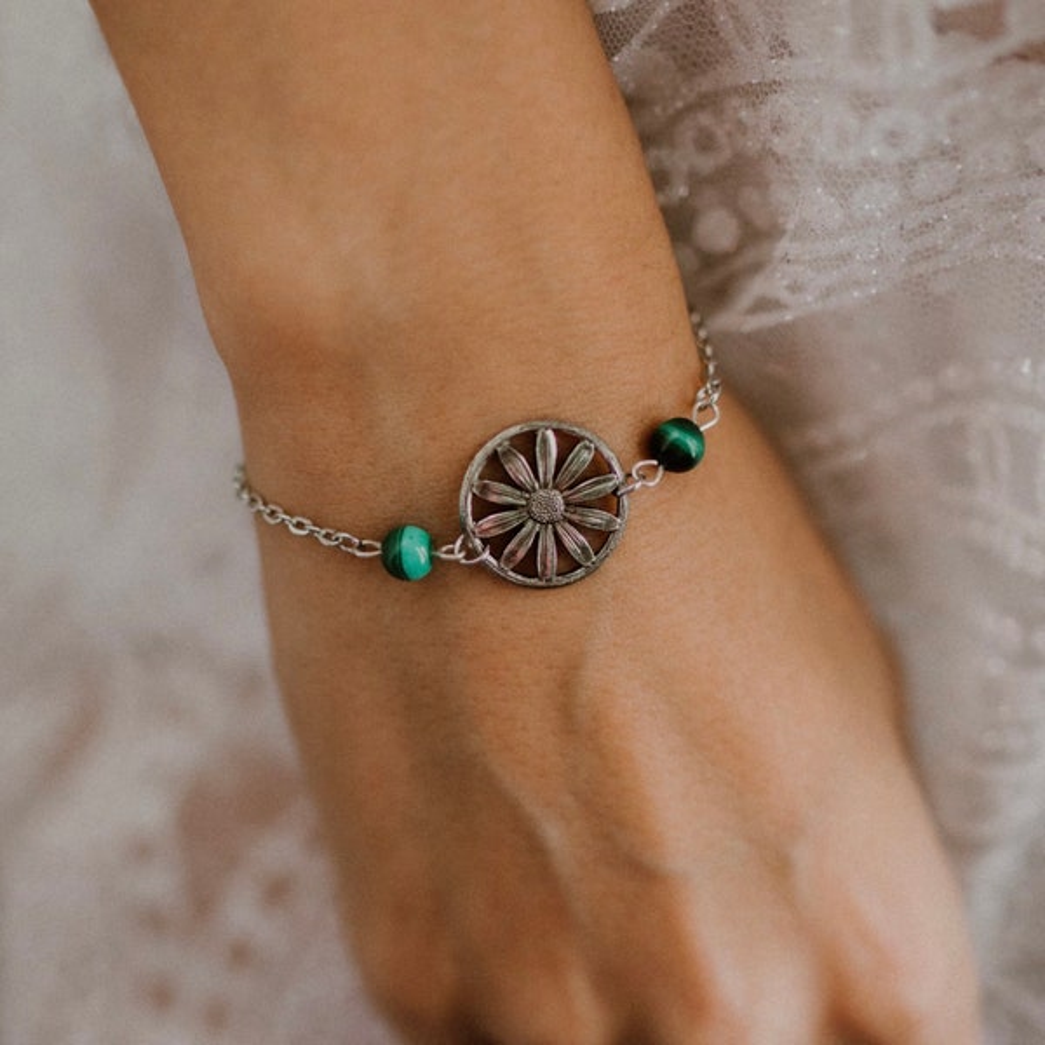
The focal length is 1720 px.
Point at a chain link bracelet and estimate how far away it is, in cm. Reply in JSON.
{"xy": [532, 497], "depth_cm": 20.4}
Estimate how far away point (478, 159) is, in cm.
19.2
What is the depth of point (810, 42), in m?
0.194
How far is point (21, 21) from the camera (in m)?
0.233
